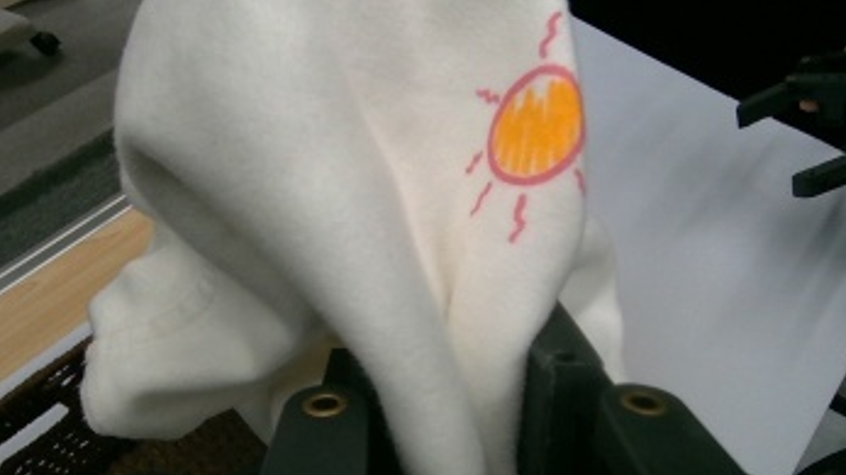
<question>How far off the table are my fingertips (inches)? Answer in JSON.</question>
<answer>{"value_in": 12.4}</answer>
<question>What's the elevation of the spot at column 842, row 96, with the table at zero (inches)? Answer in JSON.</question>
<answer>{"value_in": 5.0}</answer>
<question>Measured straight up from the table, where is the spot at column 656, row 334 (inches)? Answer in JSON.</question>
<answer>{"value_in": 0.0}</answer>
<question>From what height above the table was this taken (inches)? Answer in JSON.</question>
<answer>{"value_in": 16.4}</answer>
